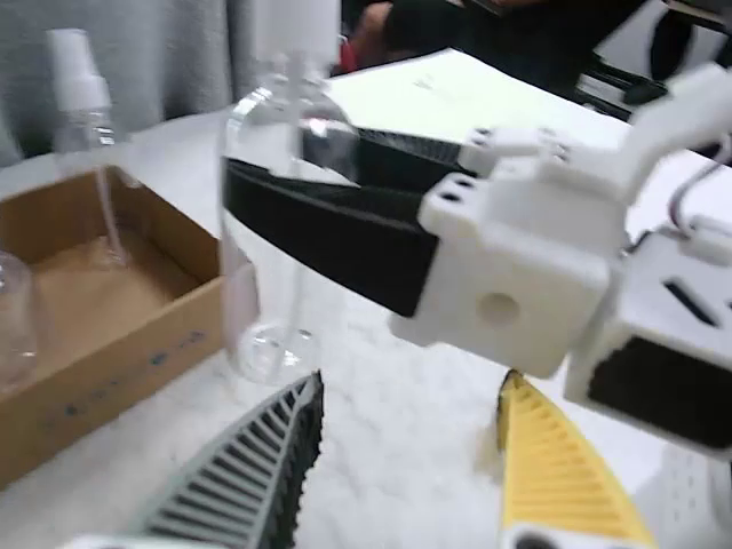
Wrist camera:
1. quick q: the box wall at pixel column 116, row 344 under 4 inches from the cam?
No.
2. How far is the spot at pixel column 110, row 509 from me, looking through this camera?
10.3 inches.
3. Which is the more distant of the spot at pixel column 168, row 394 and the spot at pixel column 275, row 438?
That's the spot at pixel column 168, row 394.
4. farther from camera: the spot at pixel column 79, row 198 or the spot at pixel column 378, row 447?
The spot at pixel column 79, row 198 is the more distant one.
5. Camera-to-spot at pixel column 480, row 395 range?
Roughly 13.0 inches.
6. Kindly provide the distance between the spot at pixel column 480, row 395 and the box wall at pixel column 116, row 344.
8.5 inches
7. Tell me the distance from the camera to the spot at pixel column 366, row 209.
Around 4.9 inches.
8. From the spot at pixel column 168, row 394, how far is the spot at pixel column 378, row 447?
5.1 inches
